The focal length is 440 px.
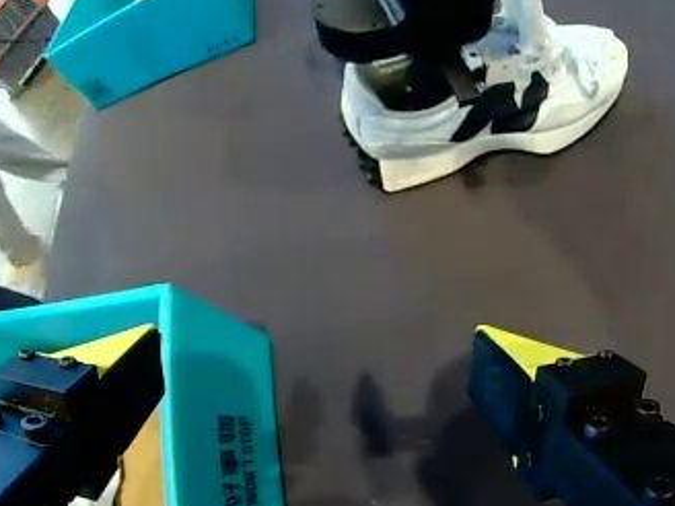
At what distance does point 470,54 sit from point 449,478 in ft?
1.002

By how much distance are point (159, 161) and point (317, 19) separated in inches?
13.99

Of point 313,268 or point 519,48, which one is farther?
point 313,268

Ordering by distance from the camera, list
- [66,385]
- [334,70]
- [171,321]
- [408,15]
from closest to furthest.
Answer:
[66,385] → [408,15] → [171,321] → [334,70]

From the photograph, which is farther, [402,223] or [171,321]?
[402,223]

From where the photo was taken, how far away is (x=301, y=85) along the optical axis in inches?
19.31

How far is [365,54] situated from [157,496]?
414 millimetres

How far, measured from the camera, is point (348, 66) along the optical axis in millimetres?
315

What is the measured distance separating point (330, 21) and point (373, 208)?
196 mm

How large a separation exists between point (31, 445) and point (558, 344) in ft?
1.106

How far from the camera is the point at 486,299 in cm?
33.9

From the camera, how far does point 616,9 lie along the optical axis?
39.2 centimetres

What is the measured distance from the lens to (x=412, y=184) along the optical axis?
0.392 metres

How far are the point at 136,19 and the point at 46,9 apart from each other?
3049 millimetres

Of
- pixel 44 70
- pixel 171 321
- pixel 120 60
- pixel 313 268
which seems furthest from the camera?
pixel 44 70

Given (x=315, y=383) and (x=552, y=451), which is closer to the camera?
(x=552, y=451)

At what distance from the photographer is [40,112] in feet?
7.367

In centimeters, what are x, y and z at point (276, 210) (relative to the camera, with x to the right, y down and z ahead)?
(-6.1, -4.2, 43.2)

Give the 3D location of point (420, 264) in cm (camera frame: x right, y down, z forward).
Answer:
(7.1, 1.1, 36.7)

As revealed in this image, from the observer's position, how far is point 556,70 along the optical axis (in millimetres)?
315

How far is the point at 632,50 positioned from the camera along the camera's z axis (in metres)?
0.367

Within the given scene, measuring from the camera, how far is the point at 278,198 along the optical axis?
0.437 metres

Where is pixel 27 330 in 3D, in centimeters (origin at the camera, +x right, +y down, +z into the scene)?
(-27.0, 8.3, 31.3)
